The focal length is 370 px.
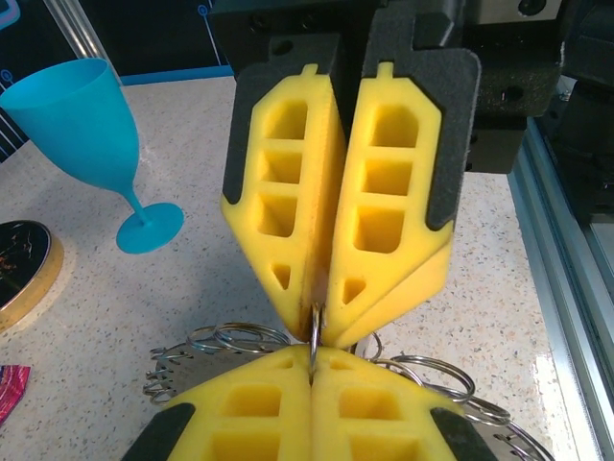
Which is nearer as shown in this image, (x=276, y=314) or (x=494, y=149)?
(x=494, y=149)

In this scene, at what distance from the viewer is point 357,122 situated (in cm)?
8.6

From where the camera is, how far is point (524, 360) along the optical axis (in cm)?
24.4

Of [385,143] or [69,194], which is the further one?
[69,194]

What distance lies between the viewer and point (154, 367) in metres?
0.289

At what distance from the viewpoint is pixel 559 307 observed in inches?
10.58

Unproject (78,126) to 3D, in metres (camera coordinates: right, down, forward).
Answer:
(-0.171, -0.078, 0.277)

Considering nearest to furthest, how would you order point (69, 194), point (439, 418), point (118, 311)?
point (439, 418) < point (118, 311) < point (69, 194)

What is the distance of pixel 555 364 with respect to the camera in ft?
0.789

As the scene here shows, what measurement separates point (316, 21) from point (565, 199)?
1.085 feet

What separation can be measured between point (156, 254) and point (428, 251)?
1.136ft

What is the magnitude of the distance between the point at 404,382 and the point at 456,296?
0.769 ft

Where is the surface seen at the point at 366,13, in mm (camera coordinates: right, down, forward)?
(15, -55, 94)

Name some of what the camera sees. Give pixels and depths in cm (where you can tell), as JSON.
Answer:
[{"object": "blue goblet", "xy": [82, 126], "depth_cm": 27.9}, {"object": "grey keyring", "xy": [178, 373]}]

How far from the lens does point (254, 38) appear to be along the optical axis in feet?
0.358

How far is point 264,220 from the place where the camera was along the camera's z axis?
0.314ft

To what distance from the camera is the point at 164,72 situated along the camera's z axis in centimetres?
73.6

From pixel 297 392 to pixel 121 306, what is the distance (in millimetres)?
318
